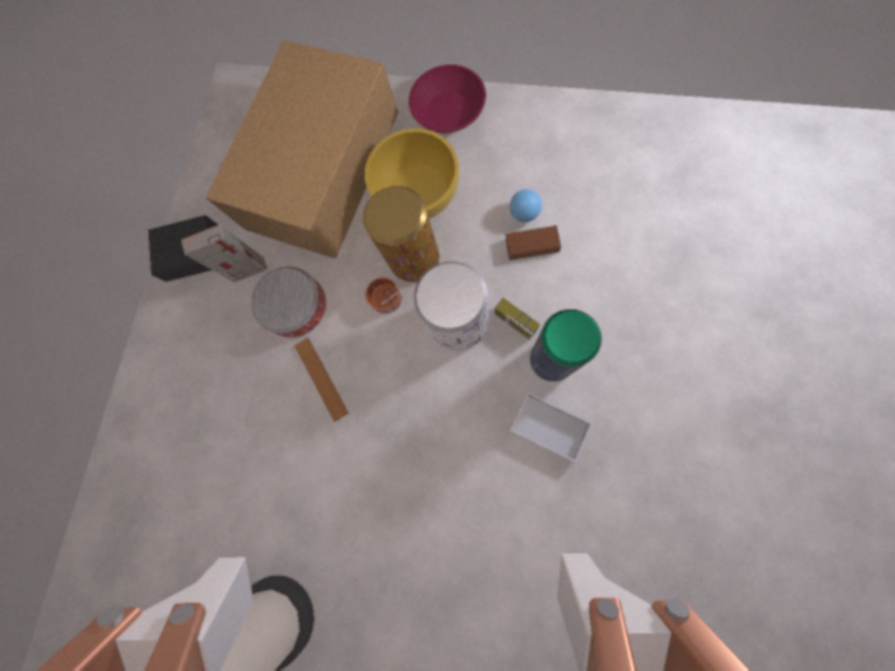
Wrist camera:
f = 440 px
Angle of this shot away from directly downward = 13°
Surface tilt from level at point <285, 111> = 0°
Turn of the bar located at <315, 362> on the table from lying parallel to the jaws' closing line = 59°
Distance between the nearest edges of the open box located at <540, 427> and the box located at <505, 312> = 6.4 cm
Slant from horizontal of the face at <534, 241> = 0°
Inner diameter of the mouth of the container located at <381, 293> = 3.7 cm
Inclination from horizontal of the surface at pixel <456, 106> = 0°
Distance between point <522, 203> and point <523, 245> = 4.9 cm
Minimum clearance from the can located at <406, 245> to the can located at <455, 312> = 3.2 cm
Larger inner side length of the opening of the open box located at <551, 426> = 7.3 cm
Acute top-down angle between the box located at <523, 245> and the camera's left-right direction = 8°
